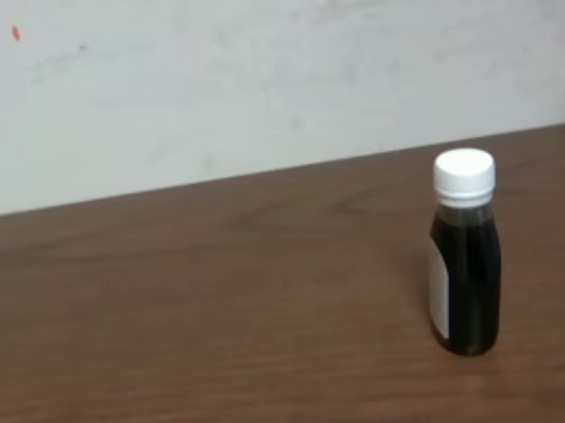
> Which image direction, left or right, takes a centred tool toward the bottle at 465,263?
Right
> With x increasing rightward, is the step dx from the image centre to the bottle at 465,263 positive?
Yes
